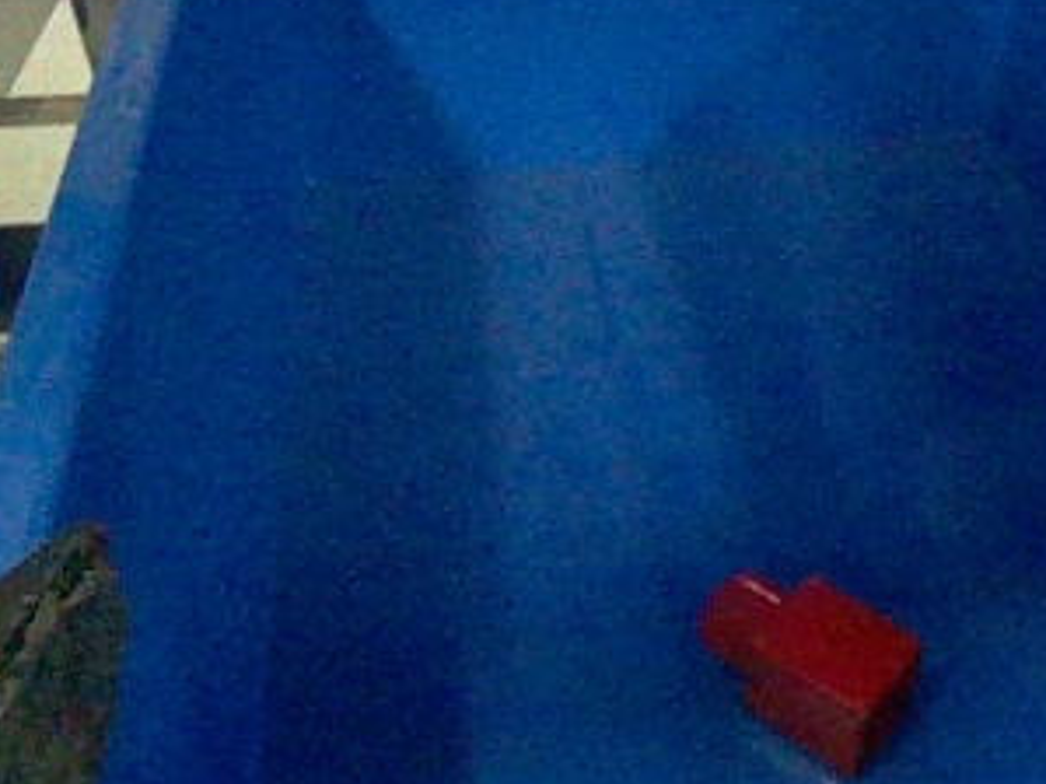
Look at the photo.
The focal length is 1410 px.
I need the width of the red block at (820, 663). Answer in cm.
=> The red block at (820, 663) has a width of 5.9 centimeters.
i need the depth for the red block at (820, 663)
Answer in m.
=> Measured from the camera, the red block at (820, 663) is 0.375 meters away.
